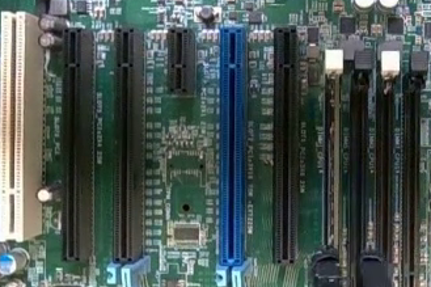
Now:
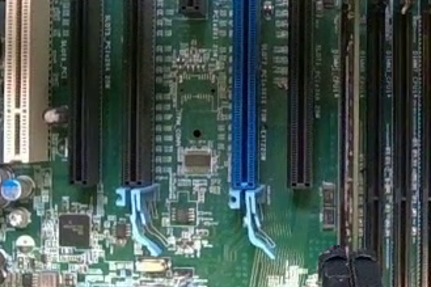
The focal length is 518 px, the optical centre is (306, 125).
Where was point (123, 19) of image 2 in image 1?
[114, 96]
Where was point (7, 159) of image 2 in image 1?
[2, 237]
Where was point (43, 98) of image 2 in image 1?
[37, 176]
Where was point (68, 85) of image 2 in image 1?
[61, 163]
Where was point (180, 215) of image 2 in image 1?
[169, 286]
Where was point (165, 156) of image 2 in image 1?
[155, 229]
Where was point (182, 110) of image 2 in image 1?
[172, 185]
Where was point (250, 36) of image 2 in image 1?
[236, 116]
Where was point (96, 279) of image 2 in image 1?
out of view
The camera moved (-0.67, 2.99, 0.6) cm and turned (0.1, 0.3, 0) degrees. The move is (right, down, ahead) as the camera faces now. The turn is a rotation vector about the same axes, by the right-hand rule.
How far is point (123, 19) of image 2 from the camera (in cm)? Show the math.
In image 1: (114, 96)
Lens distortion: small
Corrected for the turn = (114, 96) rotated by (-0.1, -0.3, 0) degrees = (111, 97)
Disparity in y = 97 − 19 = 78 px
Pixels from centre = 97 − 125 = -28 px
Depth = (focal length × move down − pixels from centre × move ahead) / disparity = (518 × 2.99 − (-28) × 0.6) / 78 = (1548.82 − (-16.8)) / 78 = 1565.62 / 78 = 20.1 cm
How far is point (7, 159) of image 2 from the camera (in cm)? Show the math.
In image 1: (2, 237)
Lens distortion: too large to triangulate
Depth ≈ 18.2 cm
